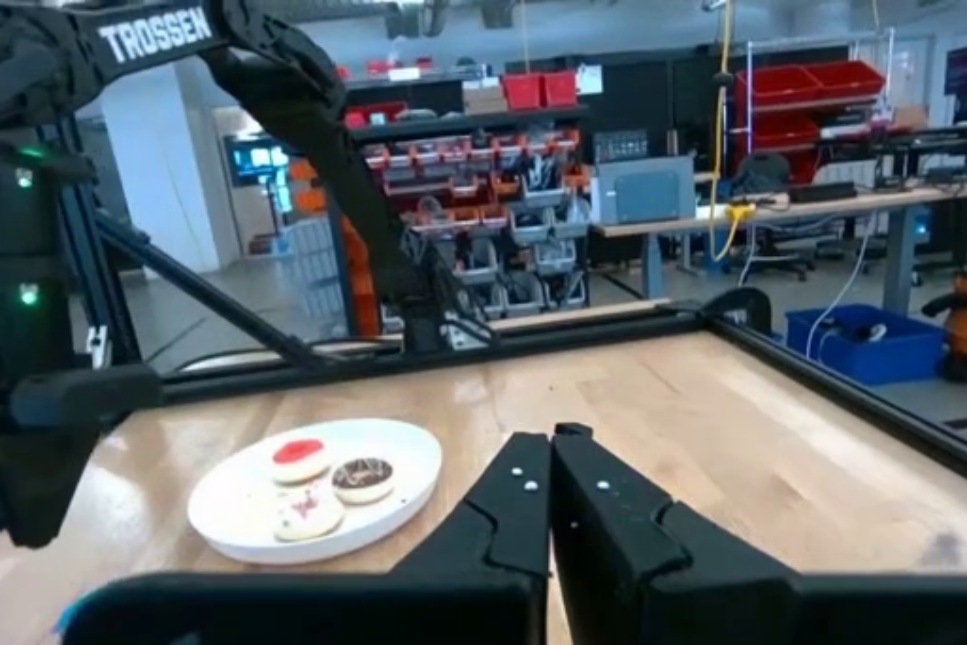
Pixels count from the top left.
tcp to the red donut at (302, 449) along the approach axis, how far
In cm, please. 35.1 cm
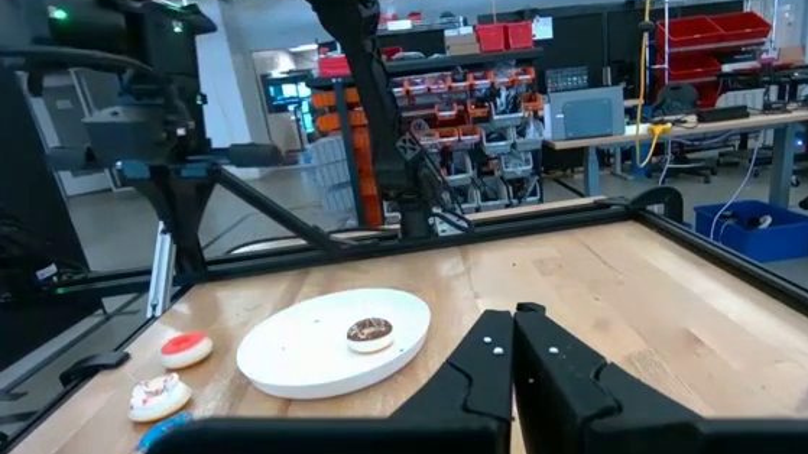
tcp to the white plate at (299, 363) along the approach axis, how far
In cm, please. 29.1 cm
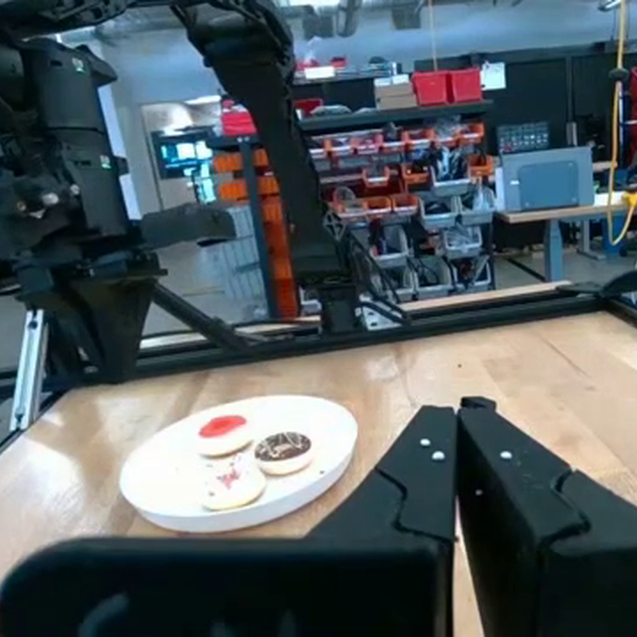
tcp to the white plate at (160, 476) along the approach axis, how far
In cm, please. 28.9 cm
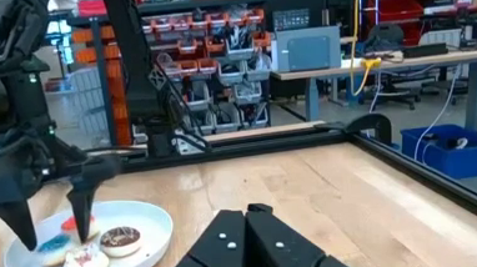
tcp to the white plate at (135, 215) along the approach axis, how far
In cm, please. 37.6 cm
